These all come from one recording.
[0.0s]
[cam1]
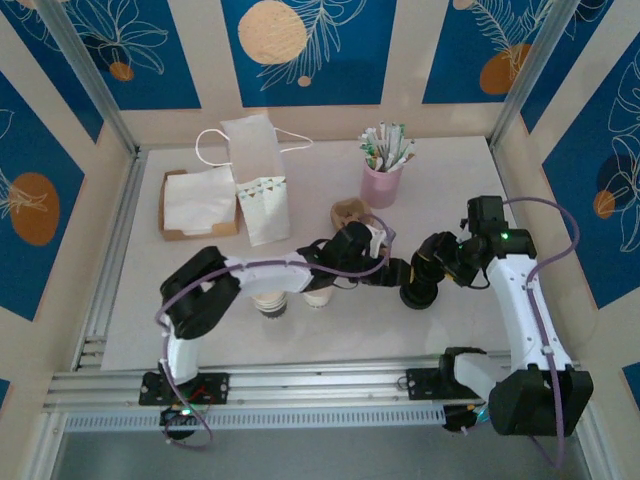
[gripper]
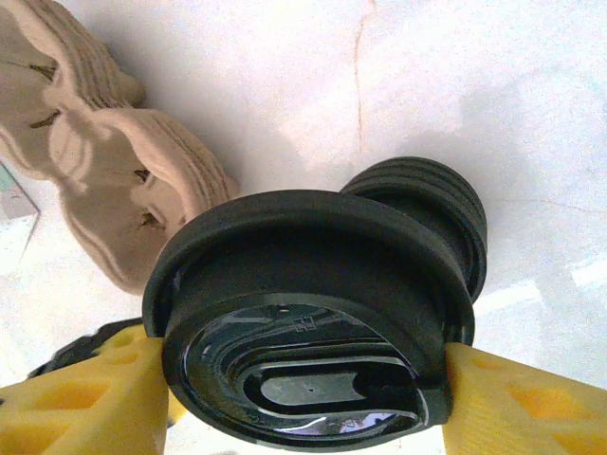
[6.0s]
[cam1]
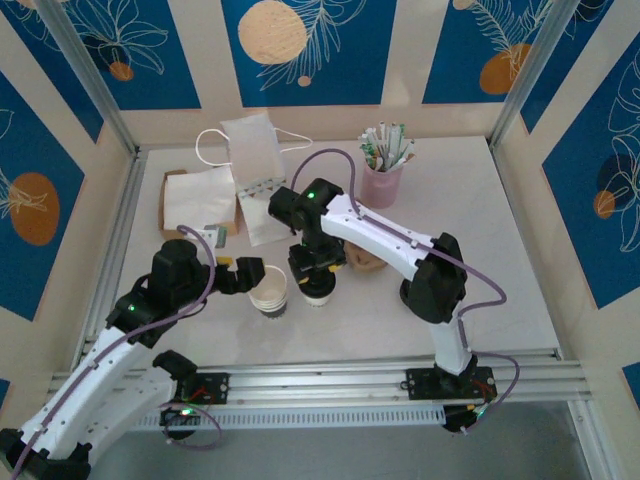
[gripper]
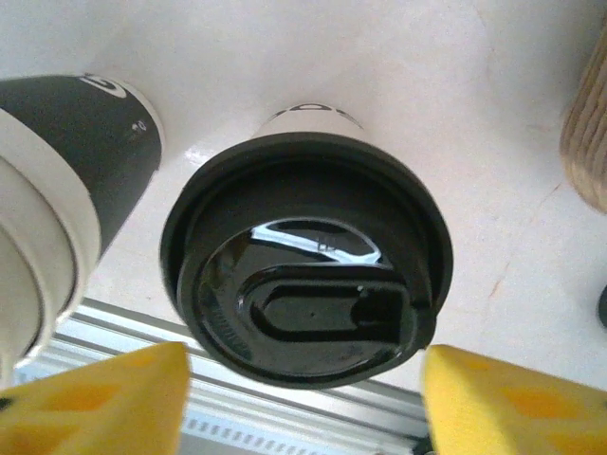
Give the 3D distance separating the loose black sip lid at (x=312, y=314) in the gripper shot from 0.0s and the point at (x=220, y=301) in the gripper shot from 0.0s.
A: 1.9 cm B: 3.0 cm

A

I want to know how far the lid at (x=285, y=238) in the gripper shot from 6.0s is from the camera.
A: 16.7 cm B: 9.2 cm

B

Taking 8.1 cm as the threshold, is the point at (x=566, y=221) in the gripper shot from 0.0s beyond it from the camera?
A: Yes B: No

A

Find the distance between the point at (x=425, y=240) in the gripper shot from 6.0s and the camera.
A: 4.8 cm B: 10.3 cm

B

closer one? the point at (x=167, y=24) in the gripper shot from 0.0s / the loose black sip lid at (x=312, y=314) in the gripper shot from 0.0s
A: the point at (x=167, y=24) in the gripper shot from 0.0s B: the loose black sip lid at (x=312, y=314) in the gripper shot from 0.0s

B

